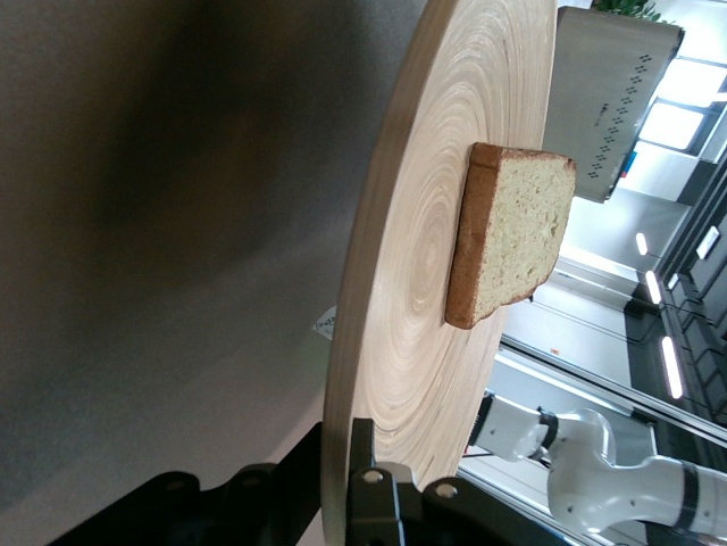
**What distance is the spot at pixel (x=136, y=370) from the camera at in inches? Tell me briefly.**
About 6.2 in from the camera.

**How far away from the viewer does the spot at pixel (x=418, y=320) sit in inches? Tell me briefly.**
It's 7.8 in away.

**Work out how far the spot at pixel (x=551, y=466) is from the camera's viewpoint. Report lengths in inches. Tell me briefly.**
Close to 31.8 in.

**Estimate the real-world distance between the spot at pixel (x=274, y=182) and the spot at pixel (x=404, y=347). Report lengths in inches. Tell me briefly.**
It's about 3.6 in.

**How far is the spot at pixel (x=404, y=347) from where the picture was taken in inches? Tell me briefly.**
Depth: 7.6 in.

**closest to cam between the spot at pixel (x=36, y=174) and the spot at pixel (x=226, y=160)? Tell me briefly.**
The spot at pixel (x=36, y=174), it seems.

**Guess how far the spot at pixel (x=274, y=182) is from the lens. Report lengths in inches. Tell me briefly.**
It's about 7.6 in away.

